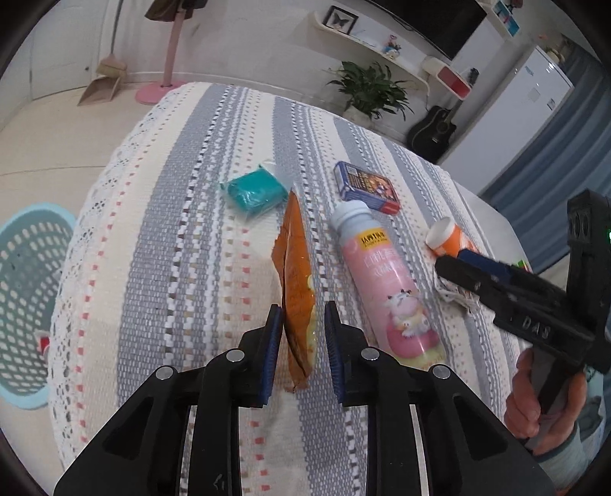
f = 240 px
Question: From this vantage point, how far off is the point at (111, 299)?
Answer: 0.121 meters

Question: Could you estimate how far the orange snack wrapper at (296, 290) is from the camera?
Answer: 0.106 meters

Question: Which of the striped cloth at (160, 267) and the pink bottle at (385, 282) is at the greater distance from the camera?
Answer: the pink bottle

